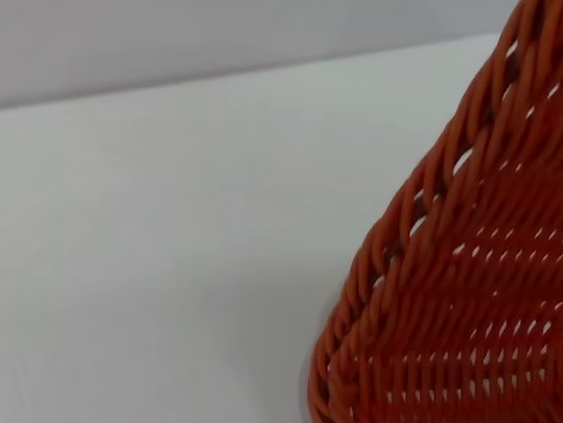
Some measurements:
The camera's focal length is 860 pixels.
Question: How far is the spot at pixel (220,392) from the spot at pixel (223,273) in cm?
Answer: The spot at pixel (220,392) and the spot at pixel (223,273) sit about 6.1 cm from each other.

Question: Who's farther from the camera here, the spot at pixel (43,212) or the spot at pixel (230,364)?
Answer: As for the spot at pixel (43,212) and the spot at pixel (230,364), the farther away is the spot at pixel (43,212).

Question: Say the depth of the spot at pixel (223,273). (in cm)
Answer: From the look of it, the spot at pixel (223,273) is 38.6 cm from the camera.

